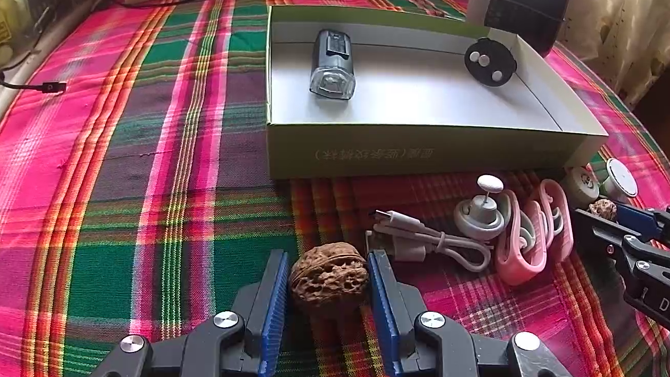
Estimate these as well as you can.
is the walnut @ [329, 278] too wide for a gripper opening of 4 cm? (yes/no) no
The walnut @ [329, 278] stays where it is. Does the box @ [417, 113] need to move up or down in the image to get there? down
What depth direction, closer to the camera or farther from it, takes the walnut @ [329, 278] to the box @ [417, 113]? farther
